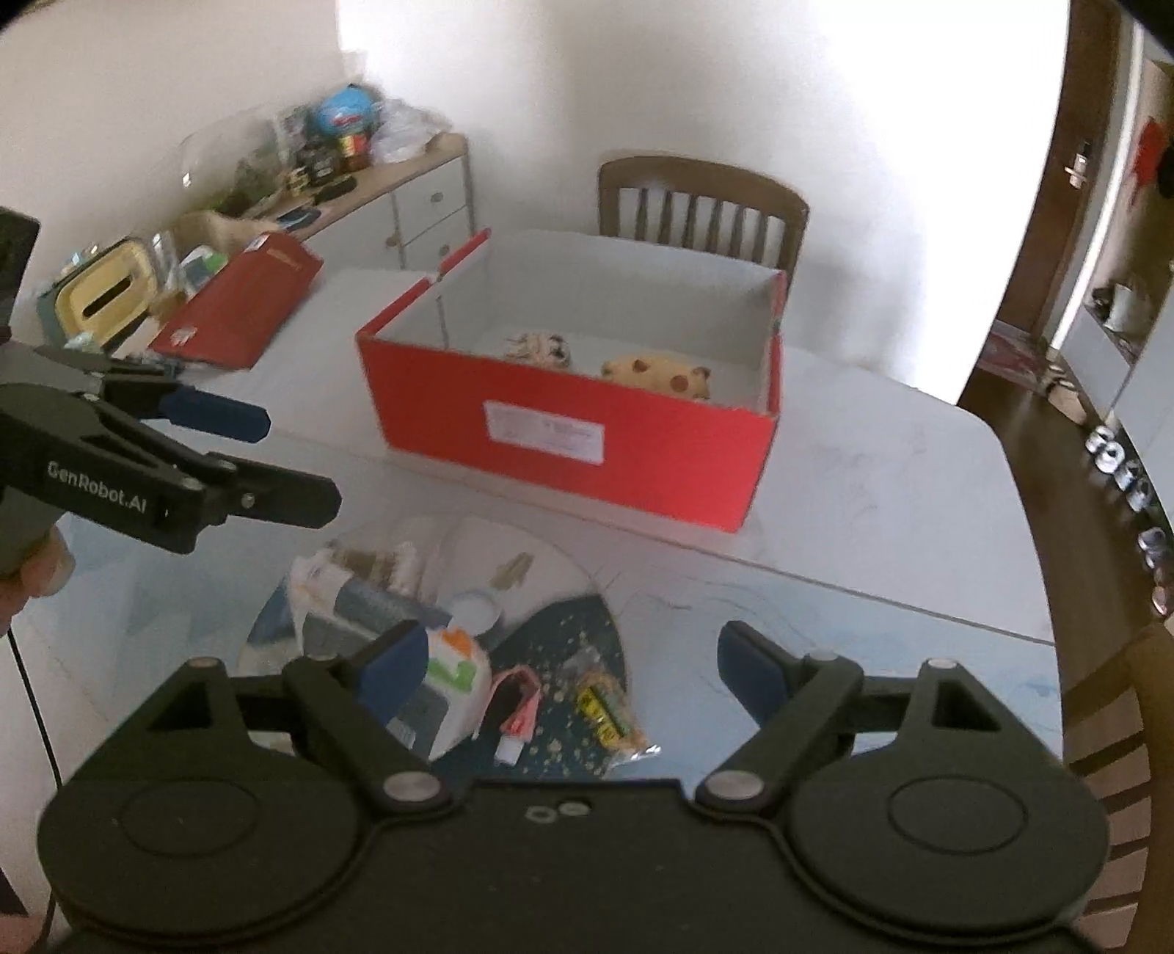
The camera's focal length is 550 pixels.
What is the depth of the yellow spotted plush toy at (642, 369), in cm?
38.2
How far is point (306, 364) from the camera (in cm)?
51.1
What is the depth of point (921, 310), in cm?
100.9
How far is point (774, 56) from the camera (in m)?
0.737
